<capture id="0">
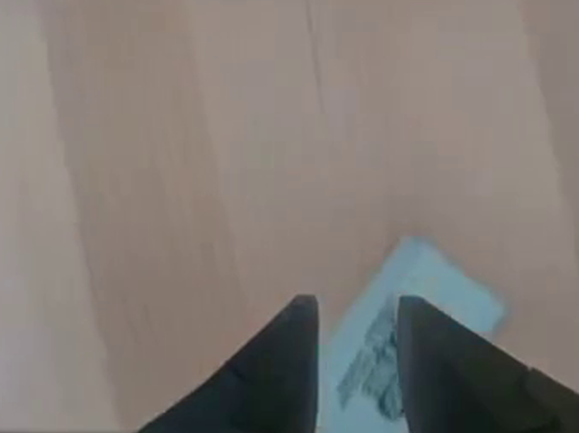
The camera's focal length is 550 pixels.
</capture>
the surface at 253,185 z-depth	0.165 m
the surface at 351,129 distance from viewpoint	0.160 m
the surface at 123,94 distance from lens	0.172 m
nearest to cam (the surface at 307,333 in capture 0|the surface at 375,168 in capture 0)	The surface at 307,333 in capture 0
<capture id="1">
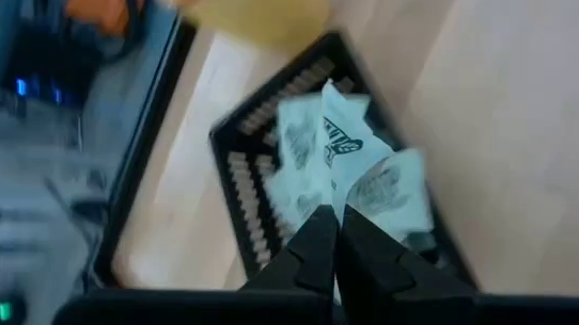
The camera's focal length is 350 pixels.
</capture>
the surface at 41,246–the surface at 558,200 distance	3.093 m
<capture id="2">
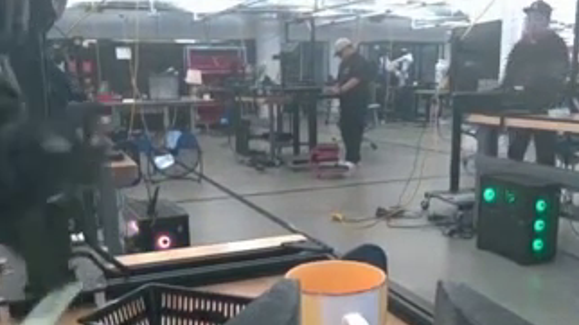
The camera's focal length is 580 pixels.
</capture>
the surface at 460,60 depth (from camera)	3.834 m
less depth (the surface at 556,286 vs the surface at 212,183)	The surface at 556,286
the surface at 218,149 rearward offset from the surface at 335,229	1.814 m
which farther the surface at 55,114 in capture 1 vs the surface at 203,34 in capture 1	The surface at 55,114 in capture 1
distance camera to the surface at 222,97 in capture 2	5.244 m
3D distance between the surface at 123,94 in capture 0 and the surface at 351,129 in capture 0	0.071 m
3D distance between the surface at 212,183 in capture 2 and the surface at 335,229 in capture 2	1.353 m
